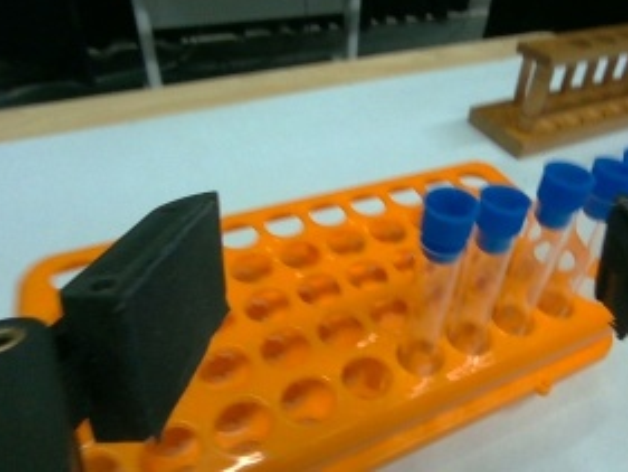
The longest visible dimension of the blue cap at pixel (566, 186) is 2.2 cm.
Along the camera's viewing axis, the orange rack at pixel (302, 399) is 17.1 cm out.
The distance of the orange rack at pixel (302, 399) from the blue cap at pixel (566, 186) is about 11.5 cm.
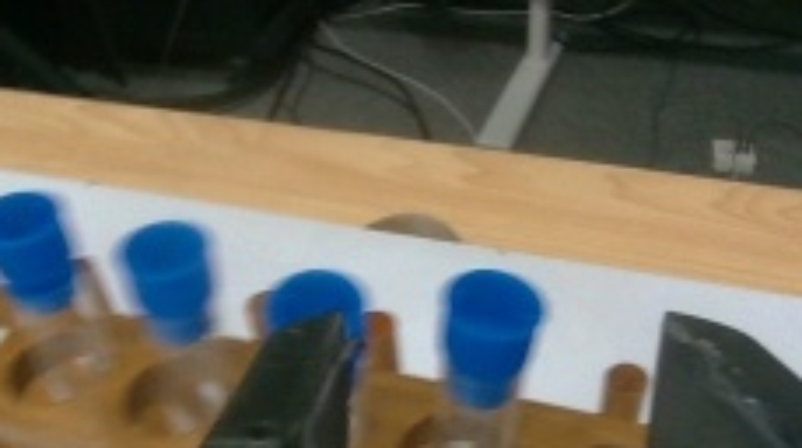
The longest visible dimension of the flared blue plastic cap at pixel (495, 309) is 2.2 cm.
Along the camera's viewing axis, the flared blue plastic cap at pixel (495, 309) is 12.0 cm out.
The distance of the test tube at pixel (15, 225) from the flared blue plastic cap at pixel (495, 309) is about 8.7 cm.
